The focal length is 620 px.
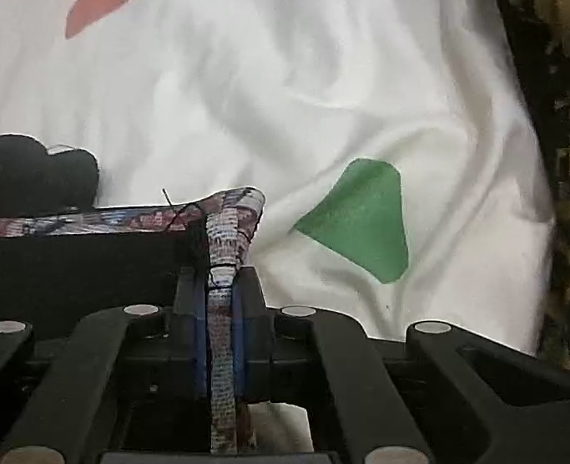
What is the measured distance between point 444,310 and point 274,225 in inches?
3.01

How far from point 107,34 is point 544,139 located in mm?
242

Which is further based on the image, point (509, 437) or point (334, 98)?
point (334, 98)

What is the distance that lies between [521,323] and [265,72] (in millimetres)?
161

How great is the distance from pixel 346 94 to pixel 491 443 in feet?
0.703

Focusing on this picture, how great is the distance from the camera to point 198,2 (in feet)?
1.035

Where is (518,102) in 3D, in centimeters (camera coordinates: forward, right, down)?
(22.3, 9.1, -4.7)

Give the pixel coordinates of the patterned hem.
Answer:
(228, 238)

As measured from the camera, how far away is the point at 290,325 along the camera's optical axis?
10.3 centimetres

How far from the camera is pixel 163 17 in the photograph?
32.0 cm

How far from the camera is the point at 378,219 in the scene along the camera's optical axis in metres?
0.232

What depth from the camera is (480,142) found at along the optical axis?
22.5 cm

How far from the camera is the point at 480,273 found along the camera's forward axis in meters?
0.212

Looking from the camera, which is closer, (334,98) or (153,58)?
(334,98)

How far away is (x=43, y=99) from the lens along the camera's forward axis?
1.056ft

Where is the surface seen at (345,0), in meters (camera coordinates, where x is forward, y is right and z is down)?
(0.283, 0.030, -0.110)

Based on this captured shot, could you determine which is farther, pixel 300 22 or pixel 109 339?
pixel 300 22

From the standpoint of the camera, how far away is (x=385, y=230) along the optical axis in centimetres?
22.9
